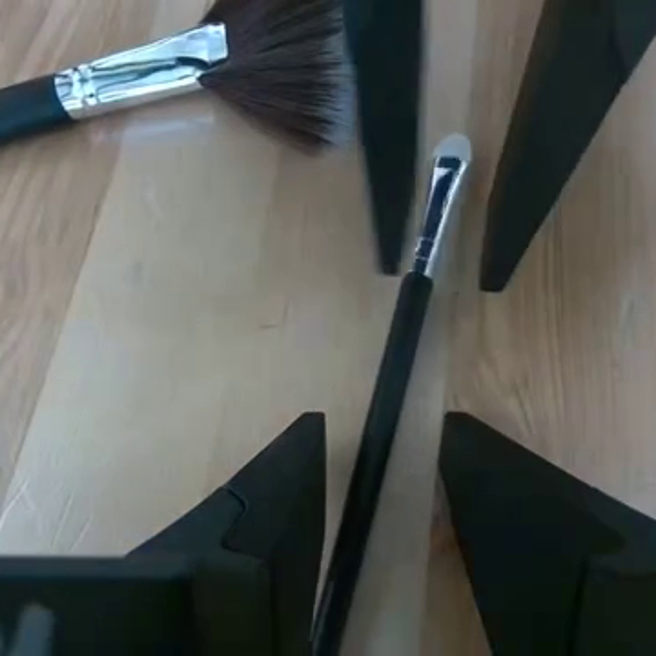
Turn the photo upside down with a half-turn. Is the slim makeup brush seen at (387, 394) then to the right or left of the fan brush seen at (92, 92)? Left
Suppose the slim makeup brush seen at (387, 394) was accidentally set down in the fan brush seen at (92, 92)'s spot. To return it, should it go left or right in this view? Right
Which has less clearance from the photo's bottom edge, the slim makeup brush seen at (387, 394) or the fan brush seen at (92, 92)? The slim makeup brush
